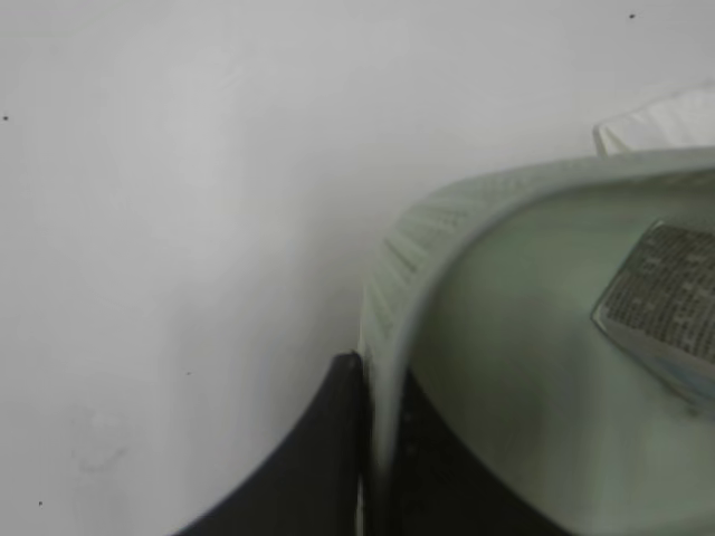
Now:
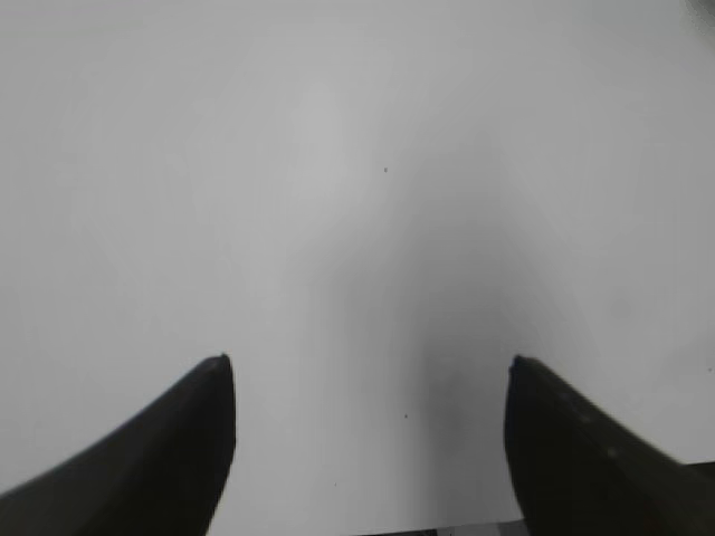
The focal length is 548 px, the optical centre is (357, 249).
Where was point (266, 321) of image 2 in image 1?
out of view
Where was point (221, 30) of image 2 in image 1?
out of view
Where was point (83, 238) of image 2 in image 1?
out of view
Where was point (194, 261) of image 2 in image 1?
out of view
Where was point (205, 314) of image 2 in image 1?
out of view
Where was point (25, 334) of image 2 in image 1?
out of view
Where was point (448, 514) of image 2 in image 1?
out of view
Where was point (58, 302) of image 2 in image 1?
out of view
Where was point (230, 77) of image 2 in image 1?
out of view
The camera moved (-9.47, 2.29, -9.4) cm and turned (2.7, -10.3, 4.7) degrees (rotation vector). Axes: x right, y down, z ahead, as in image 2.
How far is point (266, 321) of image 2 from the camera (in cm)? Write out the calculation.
Match in image 1: out of view, so can't triangulate
Depth ≈ 30.6 cm
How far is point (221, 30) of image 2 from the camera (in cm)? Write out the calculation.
Match in image 1: out of view, so can't triangulate
Depth ≈ 29.3 cm
